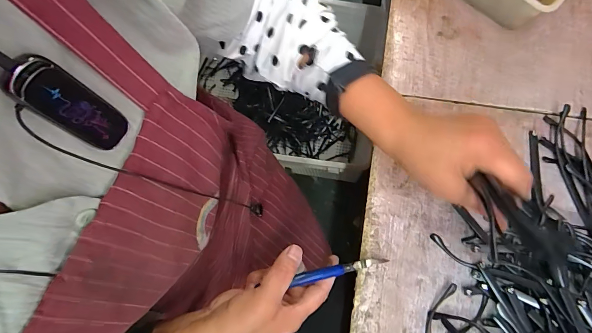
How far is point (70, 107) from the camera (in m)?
0.189
